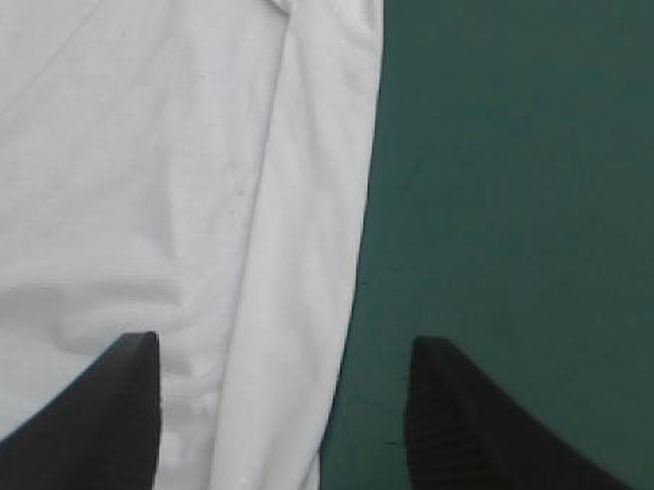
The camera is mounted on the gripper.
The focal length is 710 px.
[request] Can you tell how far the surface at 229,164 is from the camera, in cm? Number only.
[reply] 45.4
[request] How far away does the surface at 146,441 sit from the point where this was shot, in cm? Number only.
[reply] 11.1
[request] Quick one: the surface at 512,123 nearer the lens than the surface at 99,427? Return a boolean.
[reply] false
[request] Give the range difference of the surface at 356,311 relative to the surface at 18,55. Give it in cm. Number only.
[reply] -9.2
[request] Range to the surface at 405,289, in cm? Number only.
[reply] 41.9
